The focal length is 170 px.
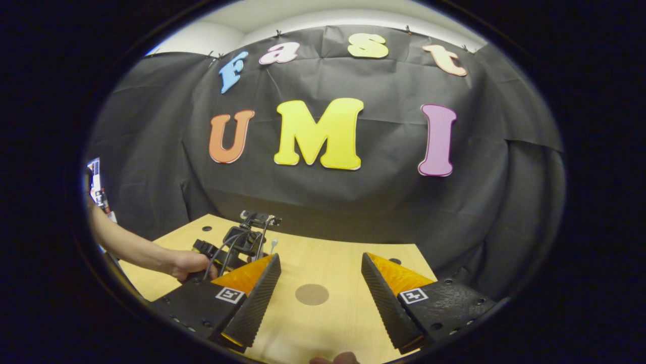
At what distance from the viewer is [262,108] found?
0.635 meters

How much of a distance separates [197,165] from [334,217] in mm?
894

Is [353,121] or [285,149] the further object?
[285,149]

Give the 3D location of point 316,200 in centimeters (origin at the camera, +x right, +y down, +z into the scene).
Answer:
(-2.8, 5.9, 60.3)

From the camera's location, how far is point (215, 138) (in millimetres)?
716

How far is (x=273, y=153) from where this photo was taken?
0.634 m

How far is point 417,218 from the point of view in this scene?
21.51 inches

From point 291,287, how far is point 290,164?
0.497 metres

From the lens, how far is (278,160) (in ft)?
2.068

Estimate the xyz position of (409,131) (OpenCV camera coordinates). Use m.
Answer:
(0.302, -0.223, 0.487)

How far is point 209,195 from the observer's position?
29.68 inches

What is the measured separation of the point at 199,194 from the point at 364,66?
122.9cm

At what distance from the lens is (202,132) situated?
2.394 feet

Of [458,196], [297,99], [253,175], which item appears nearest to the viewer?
[458,196]

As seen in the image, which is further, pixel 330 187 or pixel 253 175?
pixel 253 175

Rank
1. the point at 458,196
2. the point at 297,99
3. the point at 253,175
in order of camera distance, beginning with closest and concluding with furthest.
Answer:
the point at 458,196, the point at 297,99, the point at 253,175

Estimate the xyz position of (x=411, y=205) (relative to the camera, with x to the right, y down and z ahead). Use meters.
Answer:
(0.323, 0.077, 0.536)

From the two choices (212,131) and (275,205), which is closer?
(275,205)

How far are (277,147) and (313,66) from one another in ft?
1.561

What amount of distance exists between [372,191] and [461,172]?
38.6cm

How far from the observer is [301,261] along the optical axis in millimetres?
500

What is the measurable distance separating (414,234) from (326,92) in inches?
29.51

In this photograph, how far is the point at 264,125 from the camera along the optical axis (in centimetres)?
63.6
